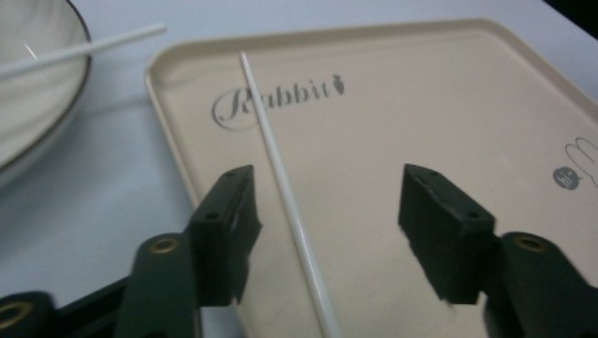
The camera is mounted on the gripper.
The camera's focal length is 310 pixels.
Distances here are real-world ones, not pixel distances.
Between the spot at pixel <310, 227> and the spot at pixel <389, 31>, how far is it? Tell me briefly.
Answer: Close to 20.4 centimetres.
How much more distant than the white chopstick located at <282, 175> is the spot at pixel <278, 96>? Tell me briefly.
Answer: 3.1 centimetres behind.
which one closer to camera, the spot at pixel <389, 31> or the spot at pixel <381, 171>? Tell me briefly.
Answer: The spot at pixel <381, 171> is closer to the camera.
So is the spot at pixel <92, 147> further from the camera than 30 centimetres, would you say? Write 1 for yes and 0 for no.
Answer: 0
